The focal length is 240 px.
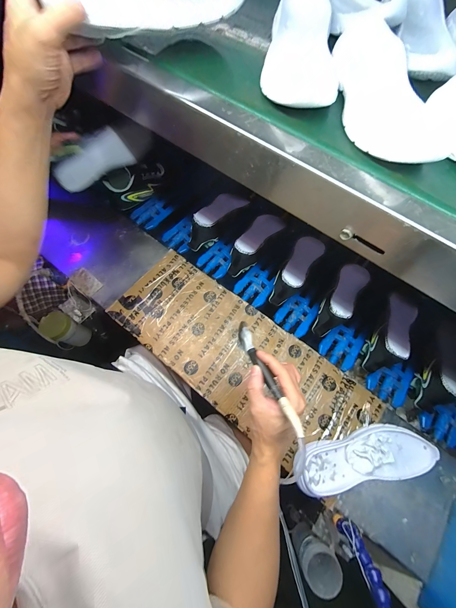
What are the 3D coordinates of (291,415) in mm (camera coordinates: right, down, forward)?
(80, 141, 301)

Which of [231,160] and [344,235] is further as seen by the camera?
[231,160]

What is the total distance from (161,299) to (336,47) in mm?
580

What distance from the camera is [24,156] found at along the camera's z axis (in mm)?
324

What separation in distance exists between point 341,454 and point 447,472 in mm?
254

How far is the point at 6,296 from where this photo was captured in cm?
35.8

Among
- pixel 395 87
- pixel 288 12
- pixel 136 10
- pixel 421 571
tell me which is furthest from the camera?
pixel 421 571

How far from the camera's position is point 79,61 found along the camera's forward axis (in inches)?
14.03

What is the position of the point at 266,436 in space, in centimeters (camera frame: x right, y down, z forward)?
(5.1, 17.8, 32.1)

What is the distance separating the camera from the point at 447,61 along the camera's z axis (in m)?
0.33

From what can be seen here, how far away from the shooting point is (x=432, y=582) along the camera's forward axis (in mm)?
450

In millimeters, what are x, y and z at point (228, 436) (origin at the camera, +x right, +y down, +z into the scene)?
(0, 350, 633)

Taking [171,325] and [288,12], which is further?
[171,325]

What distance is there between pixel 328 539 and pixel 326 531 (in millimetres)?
14

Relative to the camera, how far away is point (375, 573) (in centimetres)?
37.1

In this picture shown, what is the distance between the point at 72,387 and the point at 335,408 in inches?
20.61

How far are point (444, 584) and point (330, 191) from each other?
843 mm

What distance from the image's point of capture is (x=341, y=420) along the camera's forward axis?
535 mm

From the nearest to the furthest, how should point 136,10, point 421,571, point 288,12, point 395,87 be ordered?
point 136,10, point 395,87, point 288,12, point 421,571

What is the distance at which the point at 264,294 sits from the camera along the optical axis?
0.69 m

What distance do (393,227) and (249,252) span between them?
399 mm

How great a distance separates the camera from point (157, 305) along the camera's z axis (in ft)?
2.04
